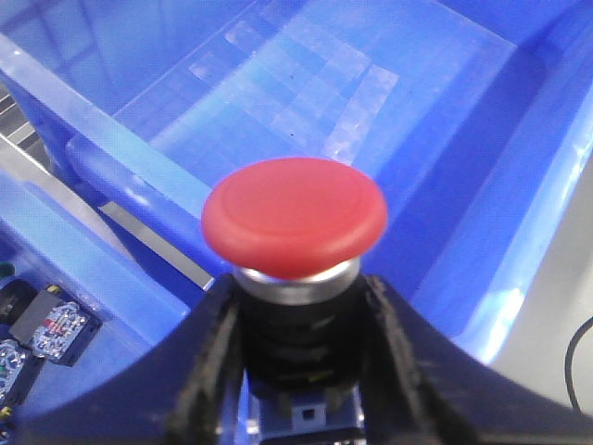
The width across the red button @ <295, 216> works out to 3.8 cm.
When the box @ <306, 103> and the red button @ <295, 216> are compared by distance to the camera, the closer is the red button.
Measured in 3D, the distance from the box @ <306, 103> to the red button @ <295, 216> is 36.4 cm.
